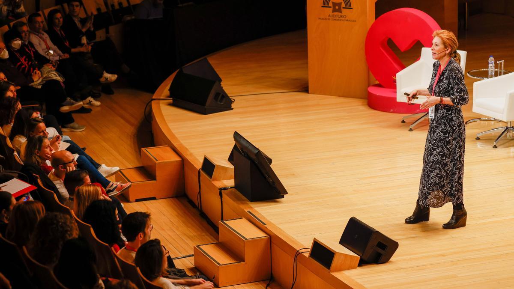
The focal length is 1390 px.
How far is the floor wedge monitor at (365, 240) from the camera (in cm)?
768.4
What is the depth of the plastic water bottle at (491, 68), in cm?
1256.2
